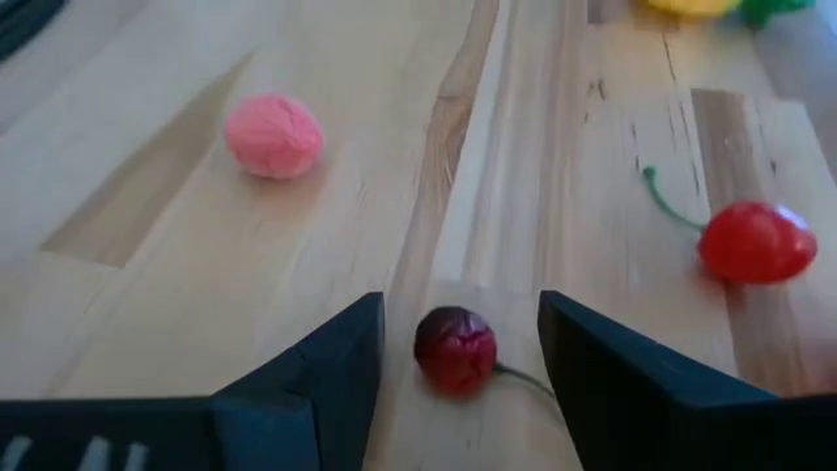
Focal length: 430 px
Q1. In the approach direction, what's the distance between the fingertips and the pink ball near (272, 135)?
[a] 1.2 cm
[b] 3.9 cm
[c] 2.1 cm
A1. [b] 3.9 cm

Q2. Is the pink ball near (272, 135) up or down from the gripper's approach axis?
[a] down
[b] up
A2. [b] up

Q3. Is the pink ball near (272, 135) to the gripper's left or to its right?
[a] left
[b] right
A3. [a] left

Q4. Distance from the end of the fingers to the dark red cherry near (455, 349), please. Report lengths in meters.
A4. 0.012 m.

